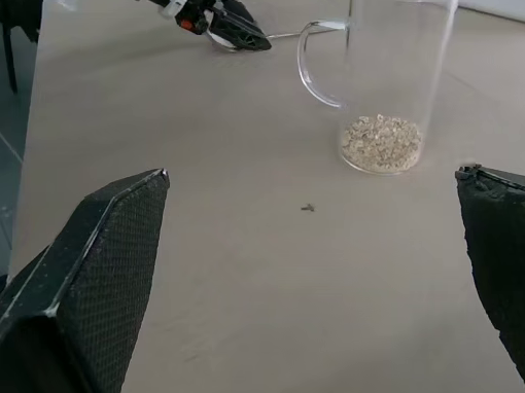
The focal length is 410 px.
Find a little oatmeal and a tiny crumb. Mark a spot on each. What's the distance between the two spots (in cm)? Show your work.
Little oatmeal: pixel (383, 141), depth ≈ 26.3 cm
Tiny crumb: pixel (307, 207), depth ≈ 24.1 cm
Gap in the image plane ≈ 6.5 cm
Depth gap = 26.3 - 24.1 = 2.2 cm
Total distance = √(gap in the image plane² + depth gap²) = √(6.5² + 2.2²) = 6.9 cm
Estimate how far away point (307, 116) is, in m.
0.317
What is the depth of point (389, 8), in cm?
20.8
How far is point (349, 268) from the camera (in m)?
0.203
